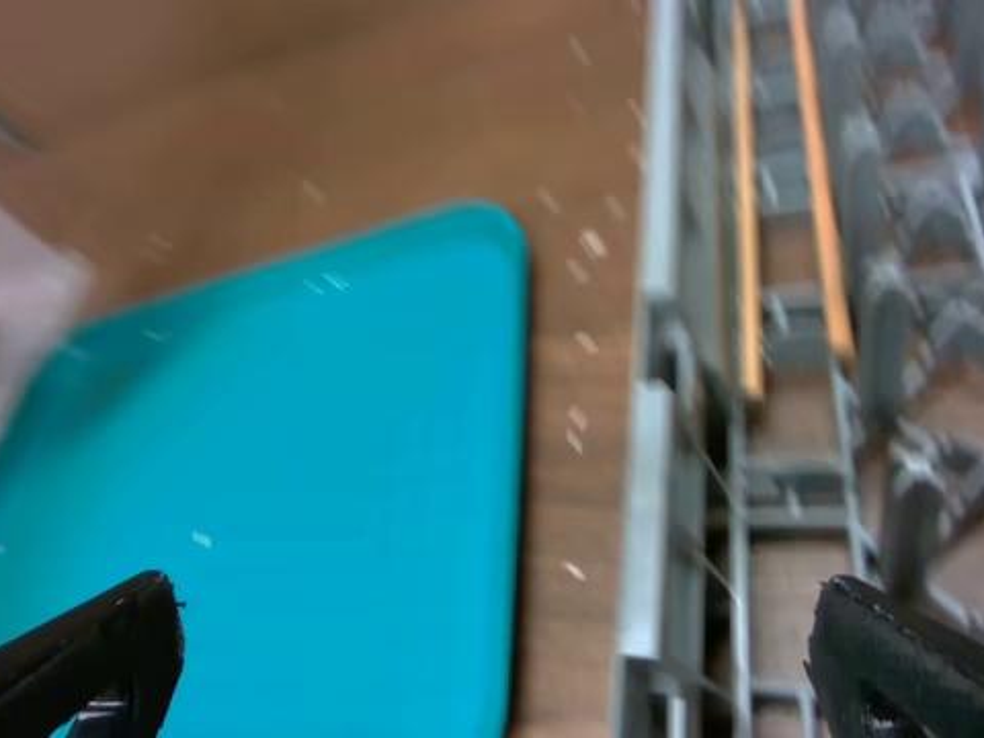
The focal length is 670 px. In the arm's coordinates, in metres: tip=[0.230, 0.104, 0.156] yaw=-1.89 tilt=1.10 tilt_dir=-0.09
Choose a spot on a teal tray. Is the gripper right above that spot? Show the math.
Teal tray: pixel (261, 447)
Where the gripper would land: (608, 683)
Gap right in the picture ≈ -0.213 m
Gap up in the picture ≈ 0.150 m
Picture right, in the arm's axes = (cos(yaw), sin(yaw)) = (cos(-1.89), sin(-1.89)) = (-0.314, -0.949)
Picture up, in the arm's axes = (-sin(yaw), cos(yaw)) = (0.949, -0.314)
Move = gap right × picture right + gap up × picture up = -0.213 × (-0.314, -0.949) + 0.150 × (0.949, -0.314) = (0.209, 0.155) m
Goal = tip + move = (0.230, 0.104) + (0.209, 0.155) = (0.439, 0.259) m
Length of the move = √(0.209² + 0.155²) = 0.260 m
Lined up (within 0.02 m)? 0.260 ≥ 0.02, so no
